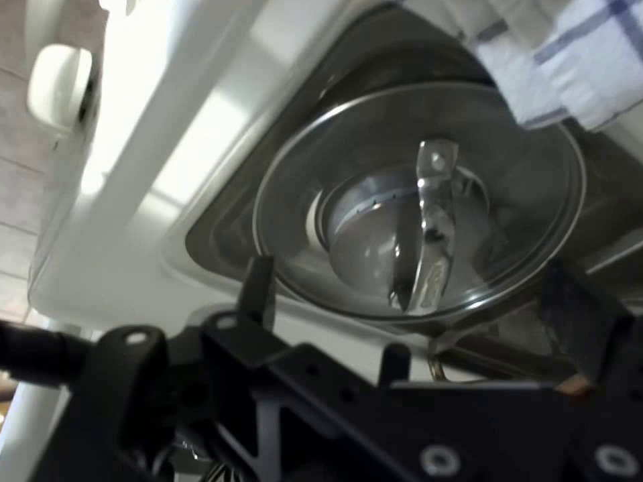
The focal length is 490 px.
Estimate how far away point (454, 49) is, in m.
0.196
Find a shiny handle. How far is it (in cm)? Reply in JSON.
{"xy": [434, 275], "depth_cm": 25.3}
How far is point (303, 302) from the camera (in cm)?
33.7
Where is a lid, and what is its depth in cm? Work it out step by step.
Position in the image: (347, 189)
Edges: (254, 230), (584, 173)
Size in the image = √((584 − 254)² + (230 − 173)²) = 335 px
Actual size ≈ 17.7 cm
Depth = focal length × actual size / size in the image = 490 × 17.7 / 335 = 25.9 cm
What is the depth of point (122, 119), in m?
0.205
